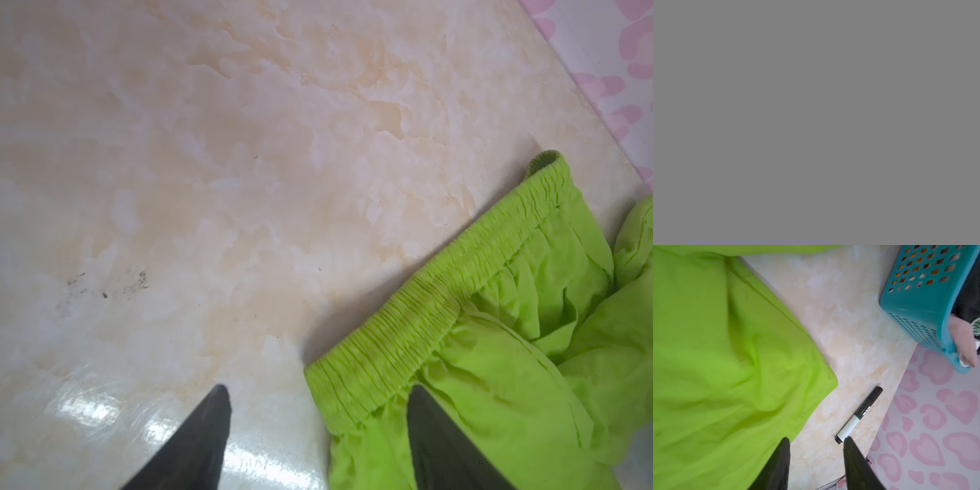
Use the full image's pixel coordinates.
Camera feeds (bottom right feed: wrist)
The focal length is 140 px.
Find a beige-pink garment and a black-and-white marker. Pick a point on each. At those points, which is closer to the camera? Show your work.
Beige-pink garment: at (961, 342), depth ~ 16.9 cm
Black-and-white marker: at (860, 413), depth ~ 29.6 cm
Comparison: 16.9 < 29.6
Closer: beige-pink garment
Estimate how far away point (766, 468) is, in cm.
6.8
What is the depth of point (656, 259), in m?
0.092
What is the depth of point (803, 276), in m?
0.152
